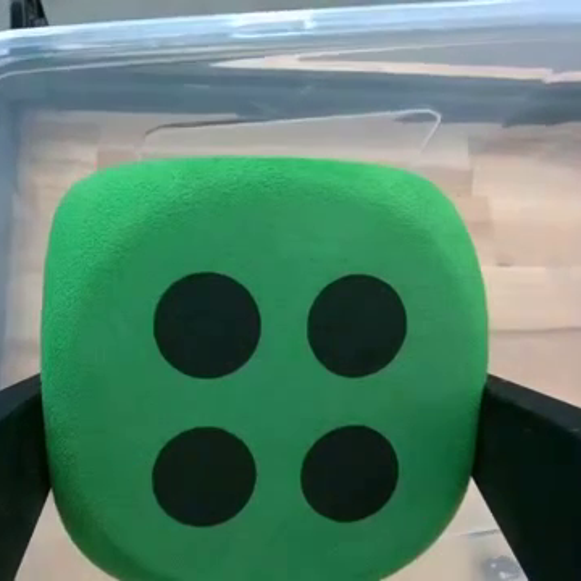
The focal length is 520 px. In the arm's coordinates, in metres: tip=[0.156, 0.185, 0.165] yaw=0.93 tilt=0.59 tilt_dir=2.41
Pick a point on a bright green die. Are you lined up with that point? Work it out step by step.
Bright green die: at (267, 410)
Spot straight below the gripper: (262, 385)
Error right in the picture ≈ -0.003 m
Error up in the picture ≈ -0.006 m
Picture right, in the arm's axes = (cos(yaw), sin(yaw)) = (cos(0.93), sin(0.93)) = (0.598, 0.802)
Picture up, in the arm's axes = (-sin(yaw), cos(yaw)) = (-0.802, 0.598)
Move = error right · picture right + error up · picture up = -0.003 · (0.598, 0.802) + (-0.006) · (-0.802, 0.598) = (0.003, -0.006) m
New position = tip + move = (0.156, 0.185) + (0.003, -0.006) = (0.159, 0.179) m
Length of the move = √(0.003² + (-0.006)²) = 0.007 m
Lined up (within 0.02 m)? 0.007 < 0.02, so yes
